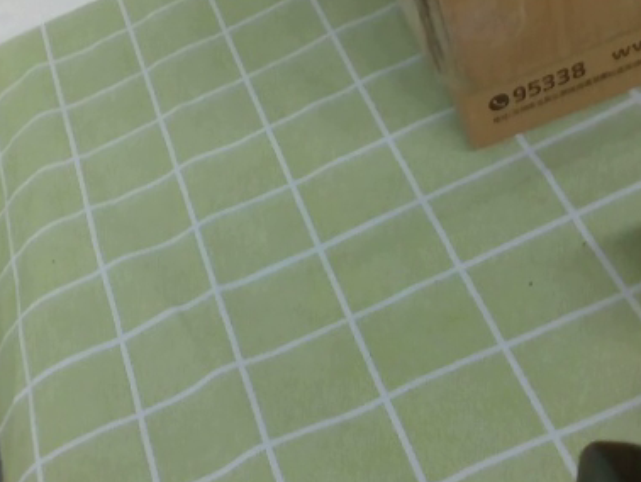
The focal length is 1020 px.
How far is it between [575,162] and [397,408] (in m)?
0.130

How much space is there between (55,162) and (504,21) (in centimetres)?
24.8

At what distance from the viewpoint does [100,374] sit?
0.437 m

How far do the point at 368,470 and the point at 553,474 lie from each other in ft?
0.213

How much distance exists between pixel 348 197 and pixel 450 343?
9.0cm

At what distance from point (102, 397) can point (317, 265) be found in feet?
0.353

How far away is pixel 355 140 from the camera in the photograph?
47.5 centimetres

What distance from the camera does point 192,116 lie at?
51.5 centimetres

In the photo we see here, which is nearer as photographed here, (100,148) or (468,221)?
(468,221)

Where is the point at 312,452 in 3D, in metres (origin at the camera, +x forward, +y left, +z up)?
(0.388, 0.003, -0.080)

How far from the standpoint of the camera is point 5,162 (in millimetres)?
544

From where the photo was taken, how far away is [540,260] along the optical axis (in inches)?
16.19

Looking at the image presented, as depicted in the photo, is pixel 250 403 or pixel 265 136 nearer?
pixel 250 403

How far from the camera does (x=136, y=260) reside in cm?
46.9

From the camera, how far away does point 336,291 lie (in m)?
0.429

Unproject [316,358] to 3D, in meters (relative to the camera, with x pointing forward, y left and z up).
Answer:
(0.412, 0.002, -0.048)

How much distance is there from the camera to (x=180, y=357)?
0.431 meters

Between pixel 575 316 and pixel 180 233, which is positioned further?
pixel 180 233

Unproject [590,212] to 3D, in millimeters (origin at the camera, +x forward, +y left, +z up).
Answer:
(418, -107, 11)

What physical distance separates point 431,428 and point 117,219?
0.630 feet

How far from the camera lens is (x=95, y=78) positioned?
1.815 ft
